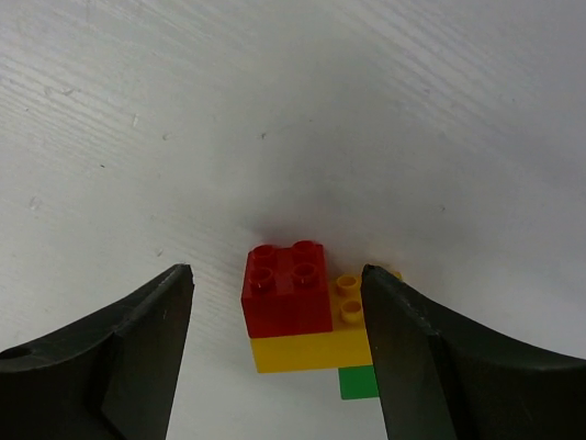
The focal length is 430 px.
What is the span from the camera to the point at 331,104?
14.9 cm

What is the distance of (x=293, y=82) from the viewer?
145 millimetres

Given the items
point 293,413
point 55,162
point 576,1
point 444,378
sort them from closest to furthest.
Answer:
point 444,378 → point 576,1 → point 55,162 → point 293,413

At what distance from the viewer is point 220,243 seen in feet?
0.580

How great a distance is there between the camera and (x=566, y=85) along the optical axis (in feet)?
0.479

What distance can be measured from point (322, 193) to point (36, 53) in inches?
4.36

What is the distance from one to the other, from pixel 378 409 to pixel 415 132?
149 mm

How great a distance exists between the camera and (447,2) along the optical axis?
0.134 m

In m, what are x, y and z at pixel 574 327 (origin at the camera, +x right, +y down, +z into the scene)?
(0.126, 0.048, 0.198)

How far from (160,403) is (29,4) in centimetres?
12.9

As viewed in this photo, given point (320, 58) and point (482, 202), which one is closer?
point (320, 58)

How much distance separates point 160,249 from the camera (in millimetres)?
179

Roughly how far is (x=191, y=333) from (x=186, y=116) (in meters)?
0.103

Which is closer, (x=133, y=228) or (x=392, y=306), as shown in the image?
(x=392, y=306)

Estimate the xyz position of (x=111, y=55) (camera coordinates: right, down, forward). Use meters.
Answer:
(-0.061, -0.055, 0.141)

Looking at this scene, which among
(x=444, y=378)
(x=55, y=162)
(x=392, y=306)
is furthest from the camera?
(x=55, y=162)

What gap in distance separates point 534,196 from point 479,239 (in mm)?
26

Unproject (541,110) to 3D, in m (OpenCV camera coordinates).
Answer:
(0.085, -0.038, 0.150)

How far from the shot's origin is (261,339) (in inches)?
6.28

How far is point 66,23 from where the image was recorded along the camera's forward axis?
136 mm

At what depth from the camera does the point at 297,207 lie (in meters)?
0.169

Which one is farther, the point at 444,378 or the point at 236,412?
the point at 236,412

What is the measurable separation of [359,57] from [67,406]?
12.6 cm
